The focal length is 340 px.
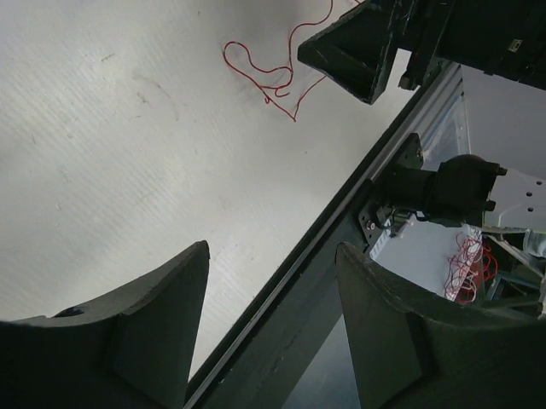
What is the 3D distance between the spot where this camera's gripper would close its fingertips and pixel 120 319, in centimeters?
8.8

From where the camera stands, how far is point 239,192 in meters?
0.332

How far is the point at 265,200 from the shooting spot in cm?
35.8

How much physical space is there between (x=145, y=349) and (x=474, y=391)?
67 mm

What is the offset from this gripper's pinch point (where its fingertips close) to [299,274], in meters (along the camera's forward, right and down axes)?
(0.272, 0.033, 0.065)

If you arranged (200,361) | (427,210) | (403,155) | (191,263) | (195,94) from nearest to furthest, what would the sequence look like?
1. (191,263)
2. (195,94)
3. (200,361)
4. (427,210)
5. (403,155)

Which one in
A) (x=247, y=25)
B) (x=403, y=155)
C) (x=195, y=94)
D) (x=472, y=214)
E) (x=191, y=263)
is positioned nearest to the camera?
(x=191, y=263)

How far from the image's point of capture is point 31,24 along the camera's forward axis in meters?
0.199

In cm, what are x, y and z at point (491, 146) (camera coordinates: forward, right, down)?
(71.4, 46.7, -13.6)

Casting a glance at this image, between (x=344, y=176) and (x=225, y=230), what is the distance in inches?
7.69

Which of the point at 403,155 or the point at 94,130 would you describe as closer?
the point at 94,130

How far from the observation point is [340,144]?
430mm

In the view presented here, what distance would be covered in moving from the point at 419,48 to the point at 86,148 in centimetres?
23.6

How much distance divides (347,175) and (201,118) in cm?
23.3

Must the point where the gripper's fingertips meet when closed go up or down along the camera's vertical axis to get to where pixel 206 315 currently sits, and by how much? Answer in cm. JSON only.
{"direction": "down", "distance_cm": 8.9}

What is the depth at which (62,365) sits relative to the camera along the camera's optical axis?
53 mm

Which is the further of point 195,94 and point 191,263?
point 195,94

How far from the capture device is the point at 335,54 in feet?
0.817

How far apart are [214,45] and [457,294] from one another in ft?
2.909

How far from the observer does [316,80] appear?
37.5 centimetres

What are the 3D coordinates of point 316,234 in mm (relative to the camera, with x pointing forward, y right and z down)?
(435, 54, 32)

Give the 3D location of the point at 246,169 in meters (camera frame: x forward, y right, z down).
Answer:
(0.332, -0.029, -0.039)

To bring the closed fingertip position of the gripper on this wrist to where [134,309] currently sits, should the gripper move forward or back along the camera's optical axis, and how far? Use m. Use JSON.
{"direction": "back", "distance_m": 0.075}

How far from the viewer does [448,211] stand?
43.3cm

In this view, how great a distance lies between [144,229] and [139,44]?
0.140 meters

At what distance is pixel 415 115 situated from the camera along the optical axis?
21.67 inches
